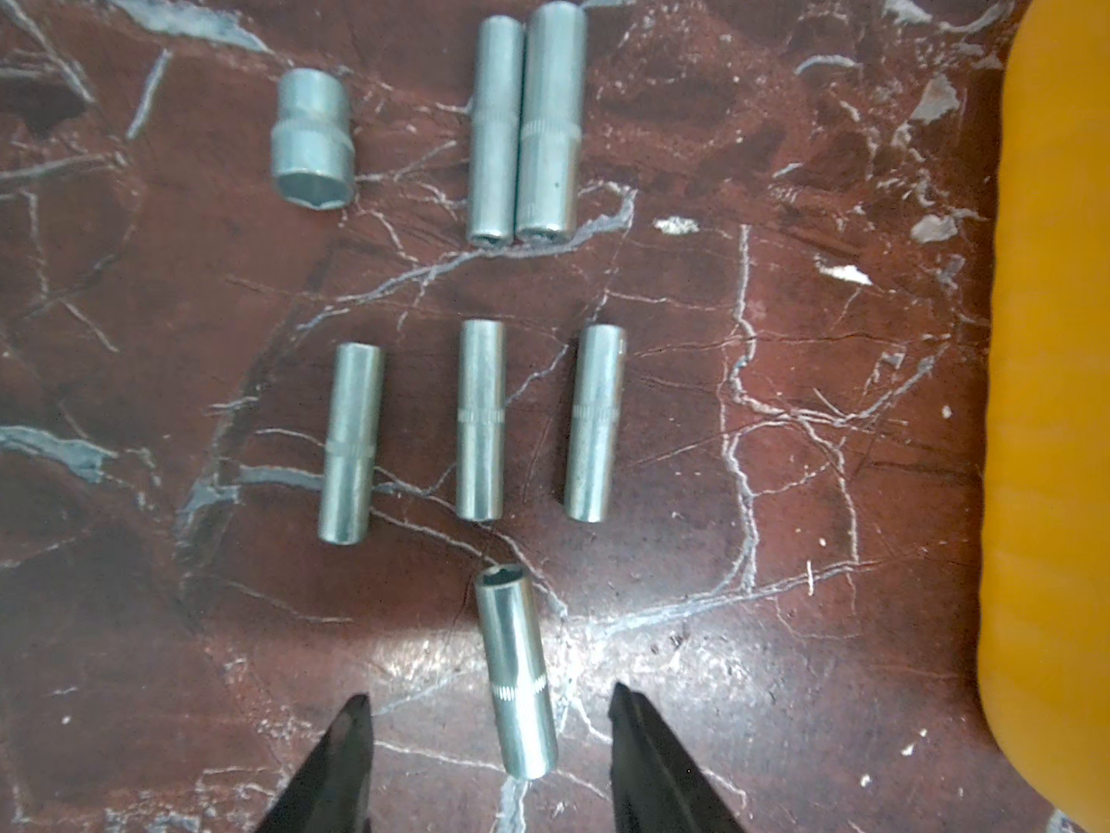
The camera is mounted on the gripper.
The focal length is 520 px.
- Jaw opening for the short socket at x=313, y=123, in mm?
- 17mm
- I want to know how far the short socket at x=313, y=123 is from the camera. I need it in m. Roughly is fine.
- 0.11m
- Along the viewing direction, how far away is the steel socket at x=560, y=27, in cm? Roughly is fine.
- 12cm
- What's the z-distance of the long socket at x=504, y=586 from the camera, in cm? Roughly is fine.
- 13cm
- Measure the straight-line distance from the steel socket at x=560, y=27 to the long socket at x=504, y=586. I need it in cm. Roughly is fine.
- 12cm
